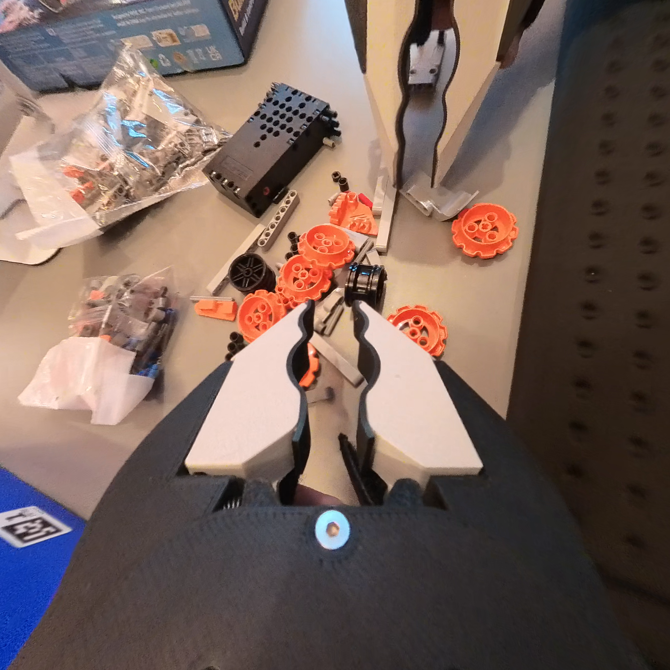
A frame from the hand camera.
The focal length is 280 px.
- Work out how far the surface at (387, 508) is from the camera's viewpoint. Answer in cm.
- Around 5.2cm.
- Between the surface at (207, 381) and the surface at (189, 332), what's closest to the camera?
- The surface at (207, 381) is in front.
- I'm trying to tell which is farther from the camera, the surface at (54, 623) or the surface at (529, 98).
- The surface at (529, 98) lies farther out.
